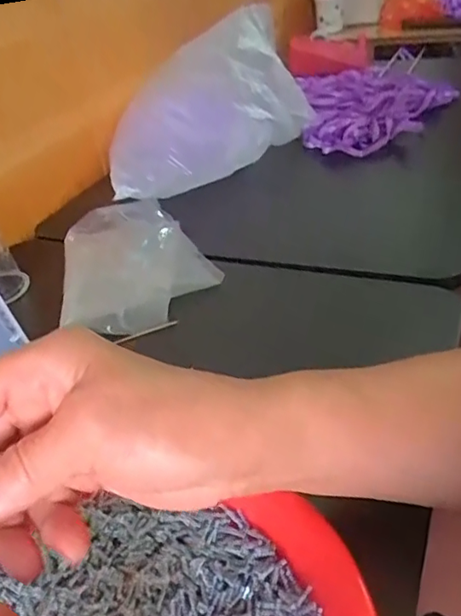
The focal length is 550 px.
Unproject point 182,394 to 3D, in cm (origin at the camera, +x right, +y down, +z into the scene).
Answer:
(-1.9, 3.4, 21.5)

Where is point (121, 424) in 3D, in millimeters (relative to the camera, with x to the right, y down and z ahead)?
(-40, 42, 200)

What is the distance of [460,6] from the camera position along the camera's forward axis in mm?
1147

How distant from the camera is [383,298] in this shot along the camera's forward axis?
50.2 cm

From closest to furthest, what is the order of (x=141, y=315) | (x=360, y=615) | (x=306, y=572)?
(x=360, y=615), (x=306, y=572), (x=141, y=315)

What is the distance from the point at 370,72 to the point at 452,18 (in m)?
0.56

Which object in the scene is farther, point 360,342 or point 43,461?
point 360,342

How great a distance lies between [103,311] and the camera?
0.49 meters

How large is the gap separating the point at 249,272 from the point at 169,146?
0.23 meters

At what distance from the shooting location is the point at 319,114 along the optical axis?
0.80m

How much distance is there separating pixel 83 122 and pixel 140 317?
1.288 feet

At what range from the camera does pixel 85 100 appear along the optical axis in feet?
2.48

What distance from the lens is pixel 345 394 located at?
25.5 centimetres

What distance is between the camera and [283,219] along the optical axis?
2.931ft

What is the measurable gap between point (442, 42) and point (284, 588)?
1.44 meters

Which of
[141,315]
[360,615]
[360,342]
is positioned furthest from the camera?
[360,342]

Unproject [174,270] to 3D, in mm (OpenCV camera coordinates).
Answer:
(-55, -37, 544)

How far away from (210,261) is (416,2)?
43.17 inches

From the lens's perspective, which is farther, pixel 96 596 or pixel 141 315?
pixel 141 315

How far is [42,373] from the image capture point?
210 millimetres

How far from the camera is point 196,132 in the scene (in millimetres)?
686

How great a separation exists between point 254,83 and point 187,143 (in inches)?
4.32

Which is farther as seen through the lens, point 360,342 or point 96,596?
point 360,342
